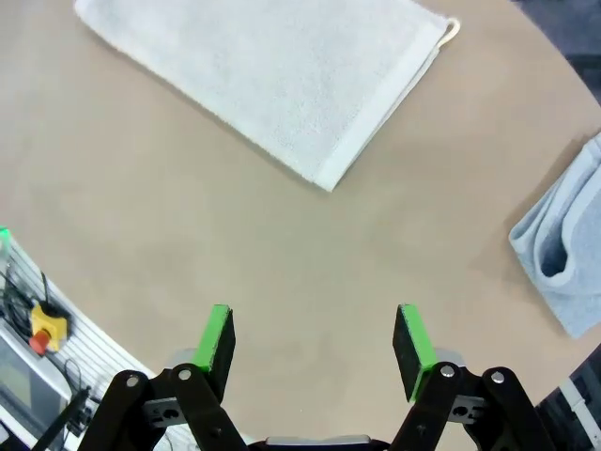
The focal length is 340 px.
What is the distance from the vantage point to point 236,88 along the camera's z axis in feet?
0.946

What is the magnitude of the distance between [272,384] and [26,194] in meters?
0.418

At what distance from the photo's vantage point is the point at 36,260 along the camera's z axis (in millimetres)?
385

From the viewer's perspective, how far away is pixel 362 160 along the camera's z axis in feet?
0.968

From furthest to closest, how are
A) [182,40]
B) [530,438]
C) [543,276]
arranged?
[182,40]
[543,276]
[530,438]

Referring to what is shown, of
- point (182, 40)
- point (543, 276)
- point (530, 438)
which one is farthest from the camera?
point (182, 40)

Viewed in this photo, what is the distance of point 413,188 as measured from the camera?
29.7 cm

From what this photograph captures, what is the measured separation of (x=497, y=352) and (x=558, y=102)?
28.2 centimetres

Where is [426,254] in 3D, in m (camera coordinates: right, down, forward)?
(0.120, 0.021, 0.312)

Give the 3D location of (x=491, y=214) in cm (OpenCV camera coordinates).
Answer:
(18.3, -1.7, 29.3)

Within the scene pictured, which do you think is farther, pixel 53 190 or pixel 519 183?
pixel 53 190

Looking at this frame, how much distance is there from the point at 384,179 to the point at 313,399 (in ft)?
0.894

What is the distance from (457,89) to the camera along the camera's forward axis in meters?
0.264

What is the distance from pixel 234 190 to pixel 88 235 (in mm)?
203

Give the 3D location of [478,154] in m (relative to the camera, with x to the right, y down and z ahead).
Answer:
(0.162, -0.072, 0.278)

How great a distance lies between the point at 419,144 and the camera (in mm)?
284

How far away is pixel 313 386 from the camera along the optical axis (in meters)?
0.376

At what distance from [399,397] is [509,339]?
14.8 cm

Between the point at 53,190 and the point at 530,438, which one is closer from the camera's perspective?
the point at 530,438

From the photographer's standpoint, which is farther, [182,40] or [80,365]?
[80,365]

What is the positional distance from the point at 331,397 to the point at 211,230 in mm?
242

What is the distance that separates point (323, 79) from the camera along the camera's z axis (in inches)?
10.91

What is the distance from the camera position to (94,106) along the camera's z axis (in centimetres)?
30.9
